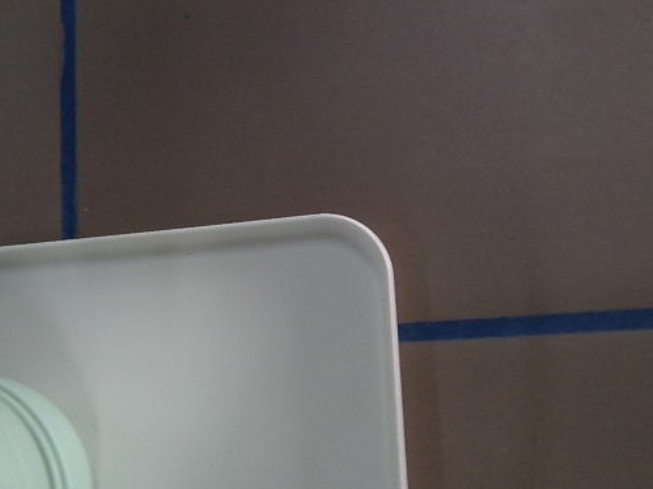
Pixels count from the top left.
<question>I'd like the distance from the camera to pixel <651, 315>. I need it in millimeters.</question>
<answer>291 millimeters.</answer>
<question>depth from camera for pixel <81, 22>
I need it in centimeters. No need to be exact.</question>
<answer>36 centimeters.</answer>
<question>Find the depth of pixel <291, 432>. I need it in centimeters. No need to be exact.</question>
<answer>30 centimeters.</answer>
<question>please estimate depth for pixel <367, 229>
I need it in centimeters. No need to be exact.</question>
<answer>31 centimeters.</answer>
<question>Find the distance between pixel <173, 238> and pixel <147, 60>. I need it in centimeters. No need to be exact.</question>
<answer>11 centimeters.</answer>
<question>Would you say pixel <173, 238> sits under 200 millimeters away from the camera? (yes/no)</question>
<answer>No.</answer>
